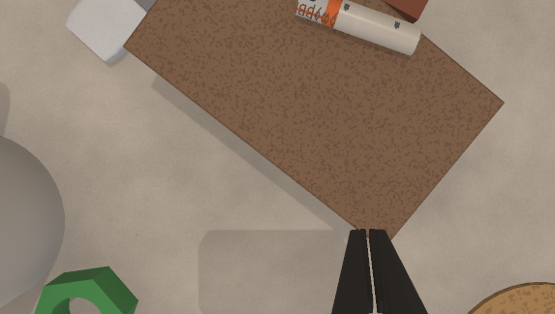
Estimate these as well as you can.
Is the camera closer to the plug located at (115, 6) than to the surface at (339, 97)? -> No.
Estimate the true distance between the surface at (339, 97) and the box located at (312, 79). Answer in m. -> Around 0.012m.
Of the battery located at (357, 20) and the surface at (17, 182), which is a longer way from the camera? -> The surface at (17, 182).
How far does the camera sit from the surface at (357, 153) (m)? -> Around 0.201m.
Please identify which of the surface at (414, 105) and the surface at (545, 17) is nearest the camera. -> The surface at (414, 105).
